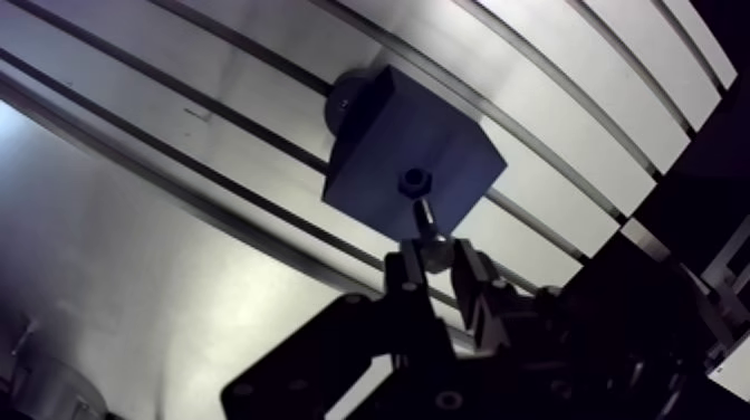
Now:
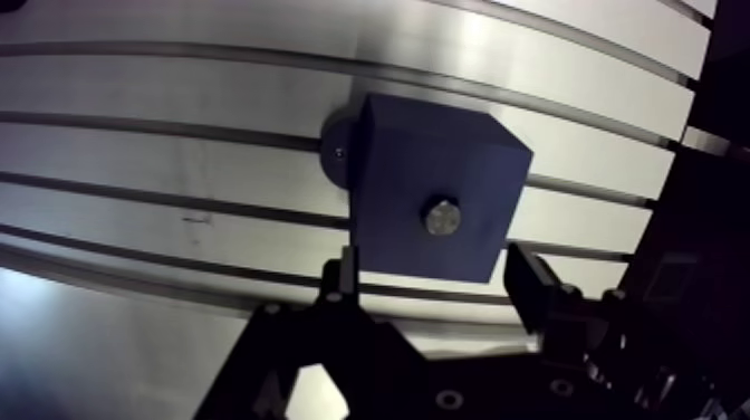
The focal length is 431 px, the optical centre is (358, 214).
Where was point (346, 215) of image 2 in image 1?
[326, 159]
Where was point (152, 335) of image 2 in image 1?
[107, 206]
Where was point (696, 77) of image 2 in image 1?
[663, 172]
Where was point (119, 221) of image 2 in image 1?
[125, 90]
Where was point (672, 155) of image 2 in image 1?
[615, 227]
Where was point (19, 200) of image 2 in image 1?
[37, 36]
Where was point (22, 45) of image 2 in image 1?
out of view
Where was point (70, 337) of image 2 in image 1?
[26, 183]
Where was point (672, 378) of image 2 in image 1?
on the gripper
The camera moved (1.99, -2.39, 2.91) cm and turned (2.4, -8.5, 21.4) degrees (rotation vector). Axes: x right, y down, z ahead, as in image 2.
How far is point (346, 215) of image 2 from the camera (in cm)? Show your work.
In image 1: (326, 159)
Lens distortion: small
With the camera's turn undone = (326, 159) rotated by (-2.4, 8.5, -21.4) degrees = (374, 181)
Disparity in y = 181 − 215 = -34 px
Pixels from centre = 181 − 214 = -33 px
Depth = (focal length × move down − pixels from centre × move ahead) ÷ disparity = (431 × (-2.39) − (-33) × 2.91) ÷ (-34) = (-1030.09 − (-96.03)) ÷ (-34) = -934.06 ÷ (-34) = 27.5 cm
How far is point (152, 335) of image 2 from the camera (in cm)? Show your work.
In image 1: (107, 206)
Lens distortion: too large to triangulate
Estimated depth ≈ 30.9 cm
